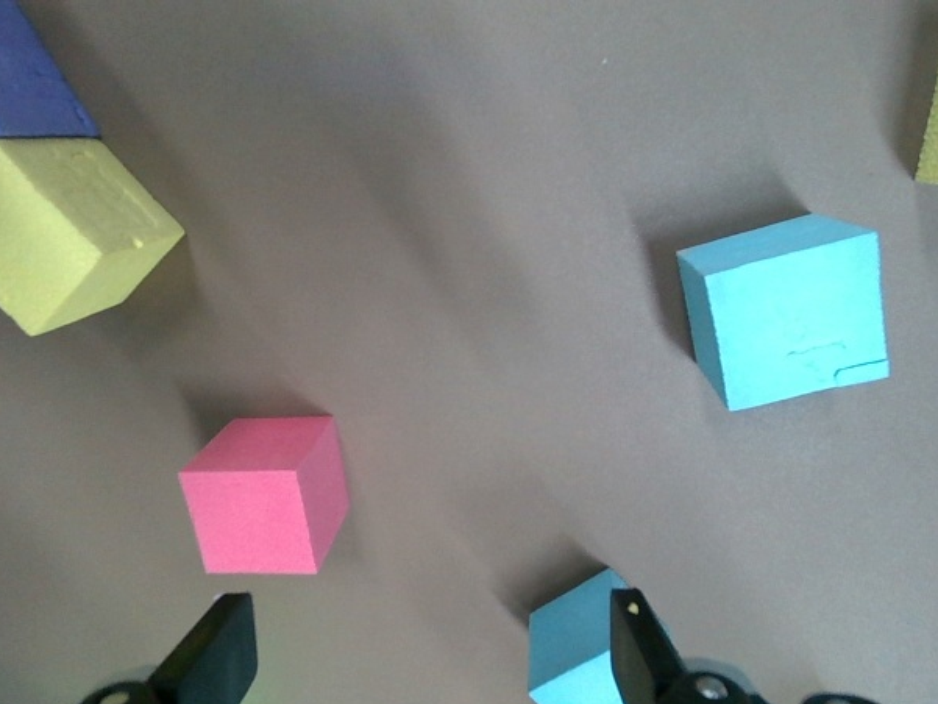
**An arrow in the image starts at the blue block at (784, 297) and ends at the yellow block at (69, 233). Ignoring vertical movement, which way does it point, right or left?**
left

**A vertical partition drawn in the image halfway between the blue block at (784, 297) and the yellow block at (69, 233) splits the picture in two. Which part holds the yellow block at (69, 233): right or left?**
left

